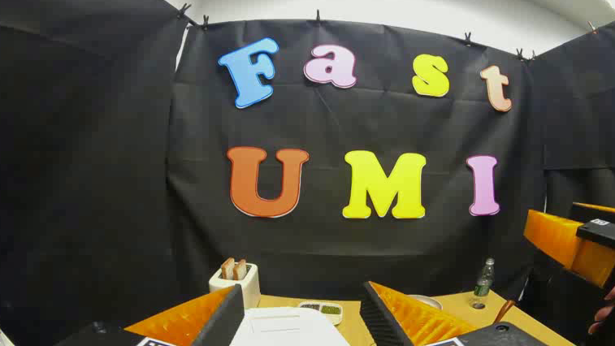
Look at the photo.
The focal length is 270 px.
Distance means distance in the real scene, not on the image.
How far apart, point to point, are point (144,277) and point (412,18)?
around 1781 mm
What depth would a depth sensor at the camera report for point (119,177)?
around 702 mm
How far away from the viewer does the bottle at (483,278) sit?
around 655 mm
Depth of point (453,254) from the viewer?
around 923 mm
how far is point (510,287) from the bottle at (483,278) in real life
around 522 mm
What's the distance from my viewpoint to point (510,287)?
around 862 mm
